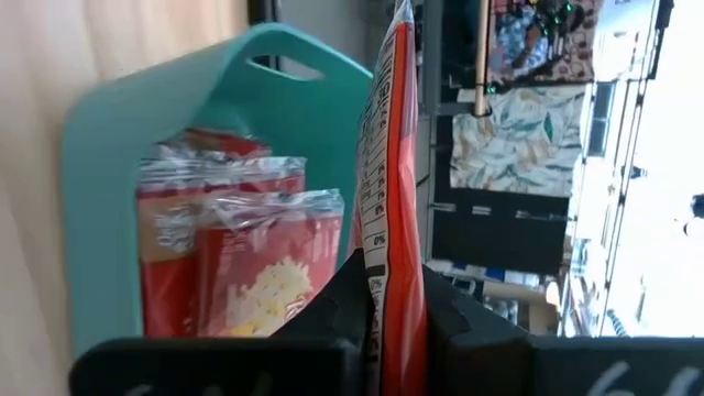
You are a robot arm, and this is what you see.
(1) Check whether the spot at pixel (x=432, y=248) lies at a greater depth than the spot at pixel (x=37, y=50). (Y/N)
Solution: Y.
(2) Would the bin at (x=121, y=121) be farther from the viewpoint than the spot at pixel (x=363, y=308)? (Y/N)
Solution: Y.
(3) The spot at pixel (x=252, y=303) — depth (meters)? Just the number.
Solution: 0.181
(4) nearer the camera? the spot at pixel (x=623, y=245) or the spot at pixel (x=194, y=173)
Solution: spot at pixel (x=194, y=173)
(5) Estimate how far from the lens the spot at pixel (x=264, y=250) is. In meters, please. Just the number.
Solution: 0.180
